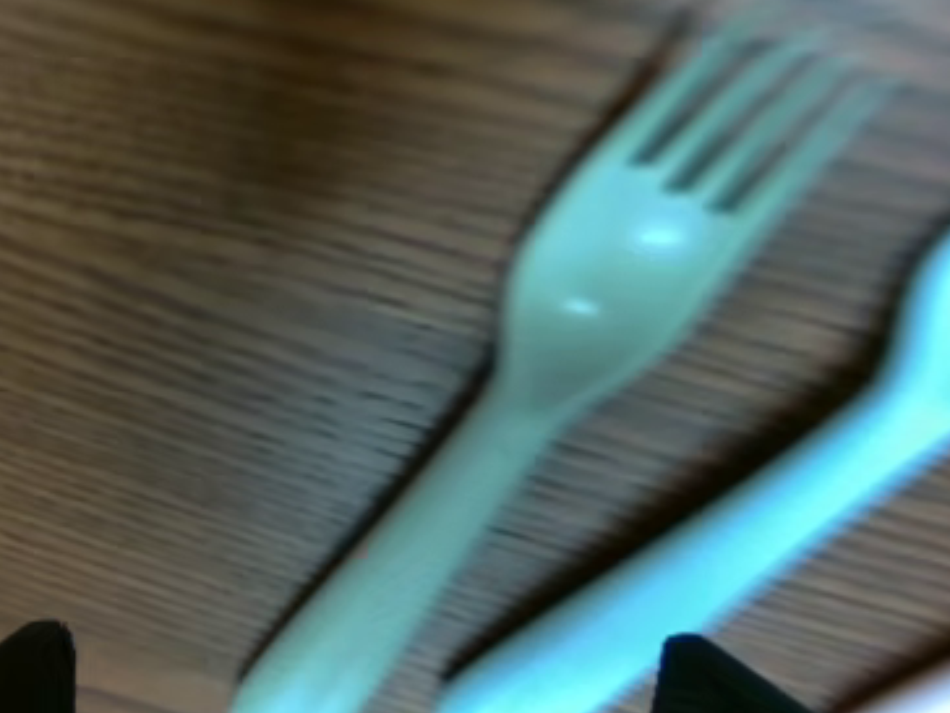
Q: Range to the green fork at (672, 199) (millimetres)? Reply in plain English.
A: The z-distance from the camera to the green fork is 113 millimeters.
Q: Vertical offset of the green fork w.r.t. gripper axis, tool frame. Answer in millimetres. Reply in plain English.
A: In the tool frame, the green fork's up/down displacement from the approach line is 42 millimeters up.
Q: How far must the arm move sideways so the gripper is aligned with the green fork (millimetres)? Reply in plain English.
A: Compared with the fingertips, the green fork sits off to the side by 41 millimeters to the right.
